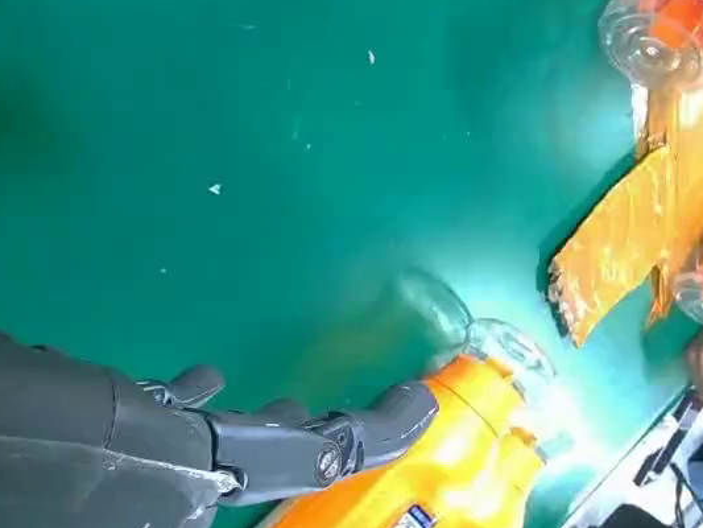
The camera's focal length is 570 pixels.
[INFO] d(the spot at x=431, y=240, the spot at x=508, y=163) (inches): 2.5
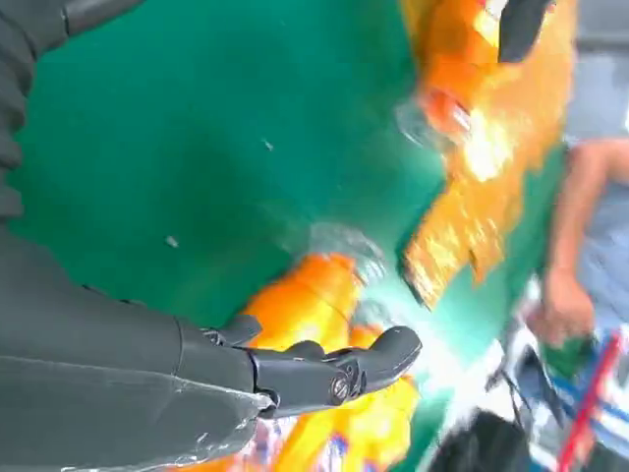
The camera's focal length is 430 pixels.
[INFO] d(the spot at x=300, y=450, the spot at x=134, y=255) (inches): 7.8
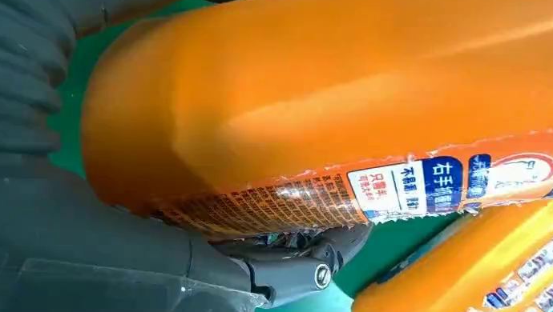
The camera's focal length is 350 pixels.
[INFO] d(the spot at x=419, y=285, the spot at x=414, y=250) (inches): 1.5
